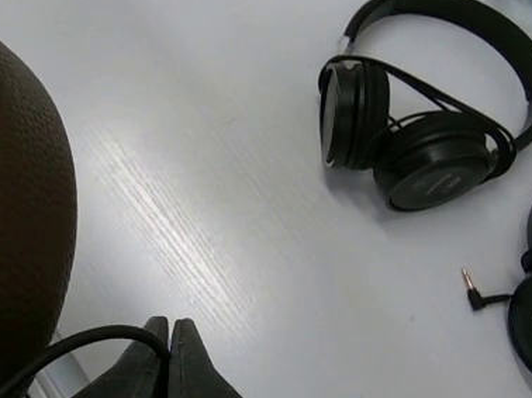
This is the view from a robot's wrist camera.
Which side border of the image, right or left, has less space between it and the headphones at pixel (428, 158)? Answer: Right.
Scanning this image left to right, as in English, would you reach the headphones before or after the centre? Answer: After.
